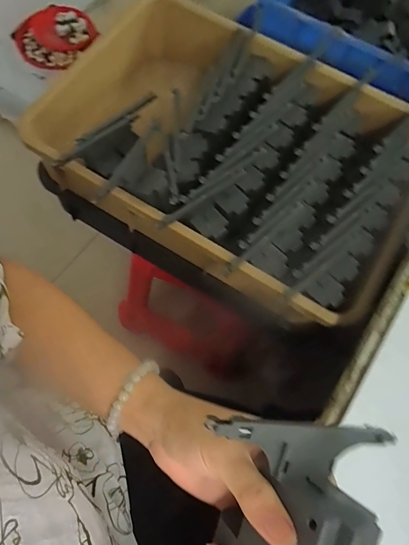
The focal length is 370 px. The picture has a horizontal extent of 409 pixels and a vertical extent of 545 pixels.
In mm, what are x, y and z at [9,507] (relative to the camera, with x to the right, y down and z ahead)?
(-89, 108, 149)

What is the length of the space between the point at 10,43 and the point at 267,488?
1835 millimetres

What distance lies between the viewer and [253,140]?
527mm

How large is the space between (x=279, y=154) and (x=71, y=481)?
0.497 meters

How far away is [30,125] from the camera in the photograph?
52.2cm

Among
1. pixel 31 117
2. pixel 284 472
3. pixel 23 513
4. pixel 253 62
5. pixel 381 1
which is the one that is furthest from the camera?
pixel 381 1

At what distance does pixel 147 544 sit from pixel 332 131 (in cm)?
60.4

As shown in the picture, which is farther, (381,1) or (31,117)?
(381,1)

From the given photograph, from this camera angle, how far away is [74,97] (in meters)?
0.587

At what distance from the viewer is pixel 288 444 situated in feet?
0.626

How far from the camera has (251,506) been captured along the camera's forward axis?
18.5 cm

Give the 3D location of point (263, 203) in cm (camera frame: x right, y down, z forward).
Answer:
(7.3, -8.5, 49.5)

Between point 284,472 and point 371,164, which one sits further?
point 371,164

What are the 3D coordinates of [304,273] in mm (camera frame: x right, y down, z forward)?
(116, 4, 449)

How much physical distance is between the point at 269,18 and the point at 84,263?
78.8 centimetres

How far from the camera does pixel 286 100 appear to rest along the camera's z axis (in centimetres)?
57.1

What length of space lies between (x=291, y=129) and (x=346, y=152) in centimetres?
8.5

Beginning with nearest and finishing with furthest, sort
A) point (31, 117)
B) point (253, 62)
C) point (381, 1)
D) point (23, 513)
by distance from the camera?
point (23, 513)
point (31, 117)
point (253, 62)
point (381, 1)

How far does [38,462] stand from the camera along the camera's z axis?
18.6 cm

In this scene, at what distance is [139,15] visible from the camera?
623 millimetres

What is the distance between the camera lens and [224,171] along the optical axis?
0.496 meters

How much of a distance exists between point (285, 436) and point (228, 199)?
0.375 metres

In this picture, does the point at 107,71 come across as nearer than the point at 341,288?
No
